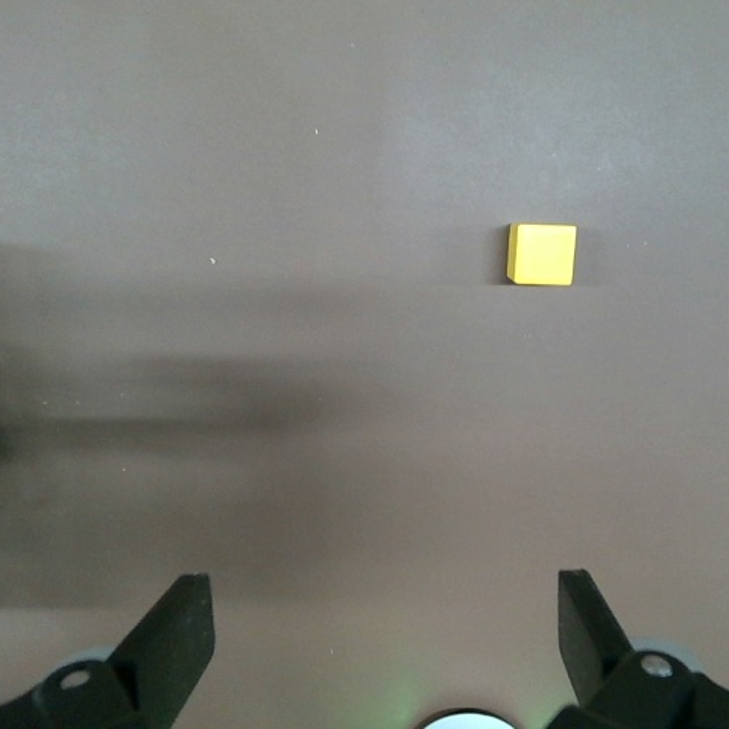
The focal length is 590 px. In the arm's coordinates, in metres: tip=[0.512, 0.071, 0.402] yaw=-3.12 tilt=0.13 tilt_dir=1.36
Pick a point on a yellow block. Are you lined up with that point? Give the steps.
Yellow block: at (542, 254)
Spot straight below the gripper: (421, 325)
Offset right in the image ≈ 0.105 m
Offset up in the image ≈ 0.068 m
Image right, in the arm's axes = (cos(yaw), sin(yaw)) = (cos(-3.12), sin(-3.12)) = (-1.000, -0.022)
Image up, in the arm's axes = (-sin(yaw), cos(yaw)) = (0.022, -1.000)
Move = offset right * image right + offset up * image up = 0.105 * (-1.000, -0.022) + 0.068 * (0.022, -1.000) = (-0.104, -0.070) m
Target = tip + move = (0.512, 0.071) + (-0.104, -0.070) = (0.408, 0.001) m
Distance to move = sqrt((-0.104)^2 + (-0.070)^2) = 0.125 m
Lined up (within 0.02 m)? 0.125 >= 0.02, so no
